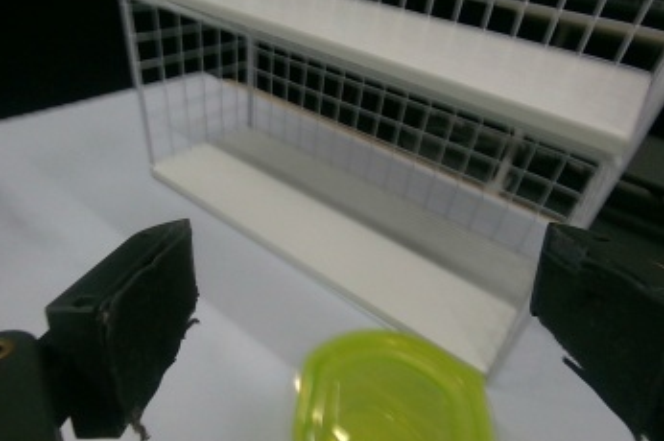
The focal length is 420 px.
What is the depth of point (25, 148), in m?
0.487
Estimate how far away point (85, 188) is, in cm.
43.8
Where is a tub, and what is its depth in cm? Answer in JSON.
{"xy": [394, 405], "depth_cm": 22.8}
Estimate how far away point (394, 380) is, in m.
0.238
